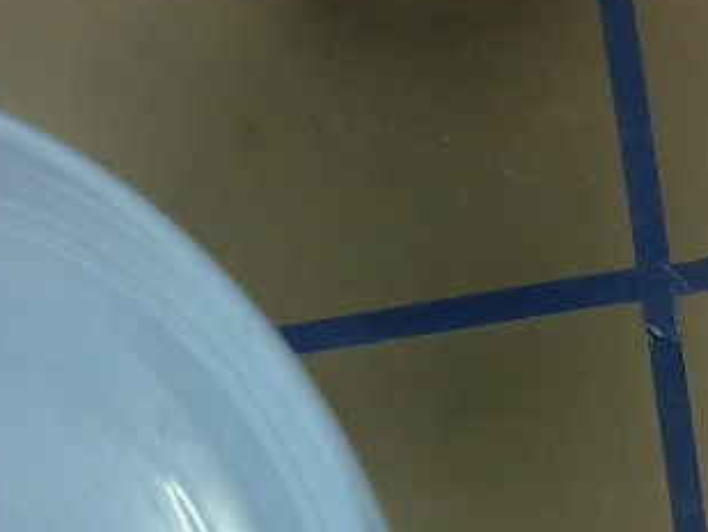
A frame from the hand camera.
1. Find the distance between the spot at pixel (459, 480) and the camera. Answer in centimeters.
33.4 cm
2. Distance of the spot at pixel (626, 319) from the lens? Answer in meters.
0.327 m
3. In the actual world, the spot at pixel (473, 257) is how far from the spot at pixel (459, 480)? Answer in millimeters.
70 mm
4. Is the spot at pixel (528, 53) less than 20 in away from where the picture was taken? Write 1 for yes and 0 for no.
1
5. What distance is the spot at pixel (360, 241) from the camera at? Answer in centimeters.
33.5 cm
